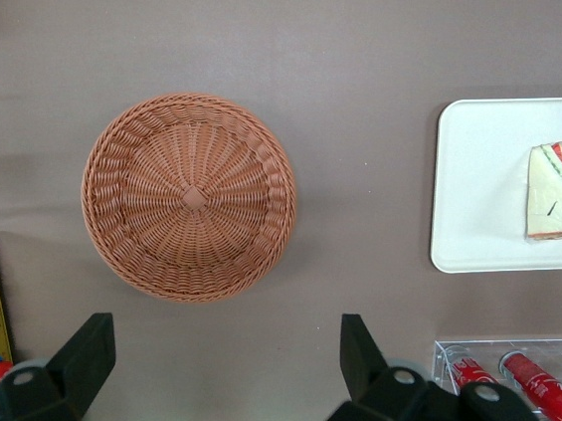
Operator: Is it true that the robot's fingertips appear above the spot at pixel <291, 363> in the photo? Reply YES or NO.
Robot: YES.
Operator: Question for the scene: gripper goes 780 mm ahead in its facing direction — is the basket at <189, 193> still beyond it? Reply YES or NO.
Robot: NO
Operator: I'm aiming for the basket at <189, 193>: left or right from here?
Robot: Pretty sure it's left.
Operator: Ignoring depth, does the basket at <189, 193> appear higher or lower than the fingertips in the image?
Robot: In the image, the basket at <189, 193> appears higher than the fingertips.
